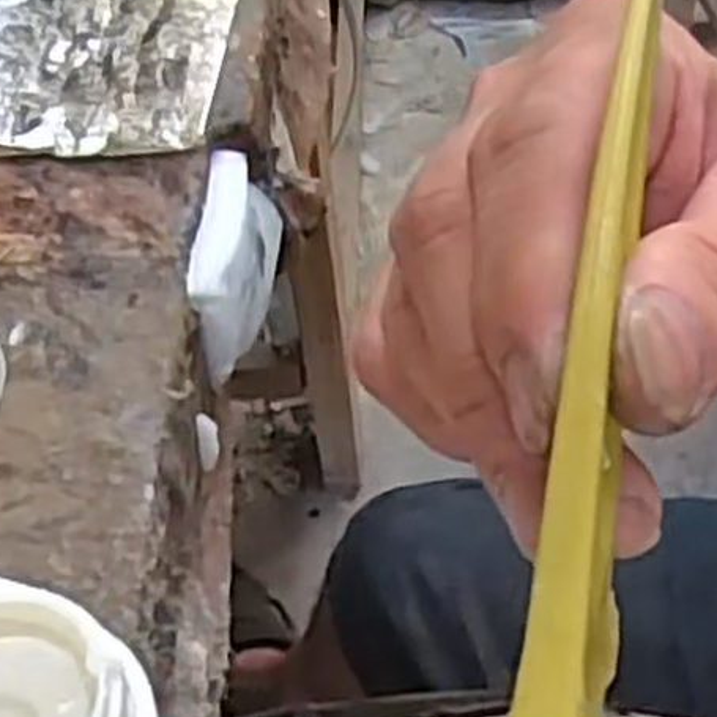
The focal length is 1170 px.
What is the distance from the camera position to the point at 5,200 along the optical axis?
0.51 m

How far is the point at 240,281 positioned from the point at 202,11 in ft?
0.50

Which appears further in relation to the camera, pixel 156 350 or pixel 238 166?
pixel 238 166

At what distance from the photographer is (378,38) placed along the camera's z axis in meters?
1.56

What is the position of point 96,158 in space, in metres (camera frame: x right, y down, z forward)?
(-0.114, -0.089, 0.522)

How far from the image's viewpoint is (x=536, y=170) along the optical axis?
0.504ft

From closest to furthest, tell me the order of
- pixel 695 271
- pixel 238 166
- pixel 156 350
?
pixel 695 271
pixel 156 350
pixel 238 166

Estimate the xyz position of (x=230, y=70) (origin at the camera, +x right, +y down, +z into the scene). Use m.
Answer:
(-0.060, -0.136, 0.548)

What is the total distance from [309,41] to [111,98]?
17.7 centimetres

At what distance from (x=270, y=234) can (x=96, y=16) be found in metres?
0.14

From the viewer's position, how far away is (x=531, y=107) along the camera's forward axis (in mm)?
158

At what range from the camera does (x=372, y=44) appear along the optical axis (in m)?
1.56

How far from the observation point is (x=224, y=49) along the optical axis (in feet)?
1.82

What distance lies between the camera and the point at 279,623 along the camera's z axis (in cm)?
107.8

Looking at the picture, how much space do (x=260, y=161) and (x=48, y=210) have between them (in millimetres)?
100

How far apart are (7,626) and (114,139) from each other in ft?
0.74

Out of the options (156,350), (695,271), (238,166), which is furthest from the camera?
(238,166)

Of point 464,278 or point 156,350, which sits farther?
point 156,350

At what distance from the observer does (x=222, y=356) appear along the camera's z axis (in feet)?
1.73

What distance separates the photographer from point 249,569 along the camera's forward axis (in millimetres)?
1158

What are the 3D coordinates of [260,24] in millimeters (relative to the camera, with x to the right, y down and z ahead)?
(-50, -168, 579)

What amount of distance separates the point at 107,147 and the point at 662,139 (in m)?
0.38
